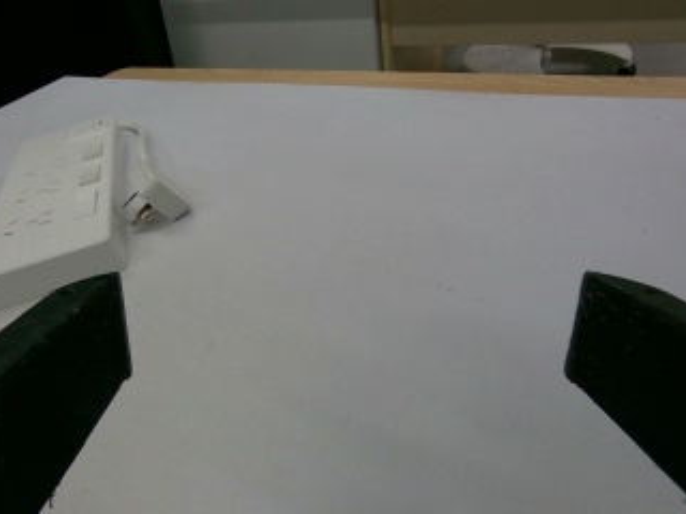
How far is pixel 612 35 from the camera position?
1.307 meters

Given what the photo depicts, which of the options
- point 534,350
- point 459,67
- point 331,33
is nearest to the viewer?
point 534,350

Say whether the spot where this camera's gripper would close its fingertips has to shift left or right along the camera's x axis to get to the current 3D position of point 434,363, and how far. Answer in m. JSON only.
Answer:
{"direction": "right", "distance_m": 0.038}

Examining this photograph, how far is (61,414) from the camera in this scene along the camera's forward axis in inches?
2.67

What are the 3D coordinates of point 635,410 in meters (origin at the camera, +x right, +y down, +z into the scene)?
(0.050, 0.026, 0.084)

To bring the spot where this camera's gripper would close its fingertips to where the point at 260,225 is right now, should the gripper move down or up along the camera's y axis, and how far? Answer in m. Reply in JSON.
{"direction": "up", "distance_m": 0.026}

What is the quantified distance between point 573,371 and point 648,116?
31.4 centimetres

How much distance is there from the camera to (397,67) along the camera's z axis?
61.73 inches

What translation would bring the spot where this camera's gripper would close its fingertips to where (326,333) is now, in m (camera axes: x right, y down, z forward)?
(-0.007, 0.029, 0.105)

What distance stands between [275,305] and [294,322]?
17mm

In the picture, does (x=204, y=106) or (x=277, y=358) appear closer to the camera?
(x=277, y=358)

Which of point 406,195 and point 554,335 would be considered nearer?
point 554,335

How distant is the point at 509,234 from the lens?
257mm

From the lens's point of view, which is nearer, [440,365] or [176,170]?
[440,365]

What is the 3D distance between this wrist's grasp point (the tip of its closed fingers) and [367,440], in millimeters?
88

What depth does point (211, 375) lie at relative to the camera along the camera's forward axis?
0.671ft

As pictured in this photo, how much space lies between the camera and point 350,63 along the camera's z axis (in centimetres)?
155.2

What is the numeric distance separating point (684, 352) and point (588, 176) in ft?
0.798

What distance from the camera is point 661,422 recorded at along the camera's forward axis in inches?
3.11

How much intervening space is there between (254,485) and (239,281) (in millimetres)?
113

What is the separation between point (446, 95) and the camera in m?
0.410

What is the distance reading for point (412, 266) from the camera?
0.805ft

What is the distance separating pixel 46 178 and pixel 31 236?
0.080 metres

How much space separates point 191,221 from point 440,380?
7.66 inches

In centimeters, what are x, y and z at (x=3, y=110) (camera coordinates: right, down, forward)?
(-43.6, -18.9, 56.0)

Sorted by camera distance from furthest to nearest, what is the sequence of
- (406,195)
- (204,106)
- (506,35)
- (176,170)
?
(506,35) > (204,106) > (176,170) > (406,195)

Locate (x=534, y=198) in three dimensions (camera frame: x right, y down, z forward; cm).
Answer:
(11.0, -3.4, 27.9)
